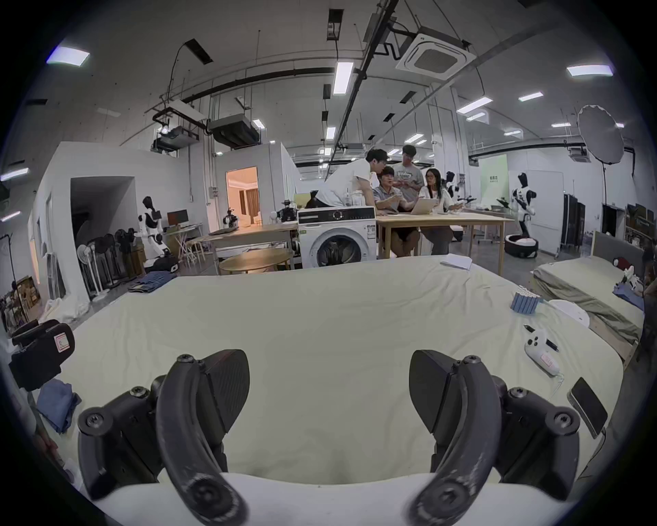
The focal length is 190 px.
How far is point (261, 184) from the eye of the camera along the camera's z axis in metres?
5.704

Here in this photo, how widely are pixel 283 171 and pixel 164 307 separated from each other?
6184 mm

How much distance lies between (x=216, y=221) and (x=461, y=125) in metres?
8.930

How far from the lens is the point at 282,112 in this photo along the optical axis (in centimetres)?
627.6

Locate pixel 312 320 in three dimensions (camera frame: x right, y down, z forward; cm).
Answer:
(-4.4, 15.9, 52.7)

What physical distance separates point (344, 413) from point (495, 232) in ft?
16.862

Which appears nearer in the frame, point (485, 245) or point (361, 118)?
point (485, 245)

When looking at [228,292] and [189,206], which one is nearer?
[228,292]

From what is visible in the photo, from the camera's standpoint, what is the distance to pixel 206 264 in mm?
3442

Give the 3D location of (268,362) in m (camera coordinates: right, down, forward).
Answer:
(-0.129, 0.214, 0.373)

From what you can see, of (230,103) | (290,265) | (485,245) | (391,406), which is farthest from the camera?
(230,103)

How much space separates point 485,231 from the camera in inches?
133.60

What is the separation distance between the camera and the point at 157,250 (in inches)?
106.04

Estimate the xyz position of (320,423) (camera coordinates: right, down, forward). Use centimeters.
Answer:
(-1.2, 24.9, 23.6)

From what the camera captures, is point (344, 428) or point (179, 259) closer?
point (344, 428)

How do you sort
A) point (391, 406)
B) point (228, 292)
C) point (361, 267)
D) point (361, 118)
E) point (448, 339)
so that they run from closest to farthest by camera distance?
point (391, 406) → point (448, 339) → point (228, 292) → point (361, 267) → point (361, 118)

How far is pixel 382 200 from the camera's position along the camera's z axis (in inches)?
79.90

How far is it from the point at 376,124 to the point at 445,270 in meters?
9.329

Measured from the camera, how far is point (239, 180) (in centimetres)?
590.9

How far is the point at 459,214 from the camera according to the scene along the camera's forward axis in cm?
179.6

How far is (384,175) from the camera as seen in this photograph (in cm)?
192.4

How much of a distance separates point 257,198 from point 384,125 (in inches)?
262.58

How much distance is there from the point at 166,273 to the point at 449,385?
1370 millimetres
